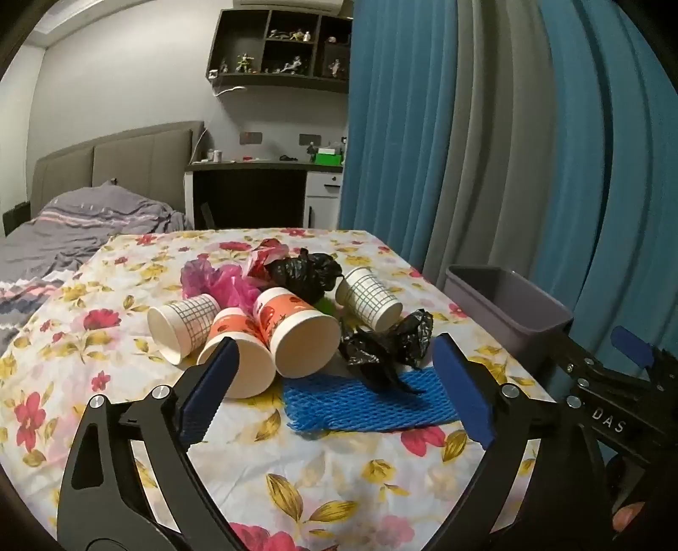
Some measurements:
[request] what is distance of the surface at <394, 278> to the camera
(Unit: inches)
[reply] roughly 19.9 in
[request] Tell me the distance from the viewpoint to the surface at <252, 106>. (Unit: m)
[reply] roughly 1.587 m
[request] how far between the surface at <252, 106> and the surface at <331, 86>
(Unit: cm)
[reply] roughly 61.0 cm
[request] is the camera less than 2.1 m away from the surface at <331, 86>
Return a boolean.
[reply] true
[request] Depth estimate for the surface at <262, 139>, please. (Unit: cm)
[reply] roughly 173.4 cm
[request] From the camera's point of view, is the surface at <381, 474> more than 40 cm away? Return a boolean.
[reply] false
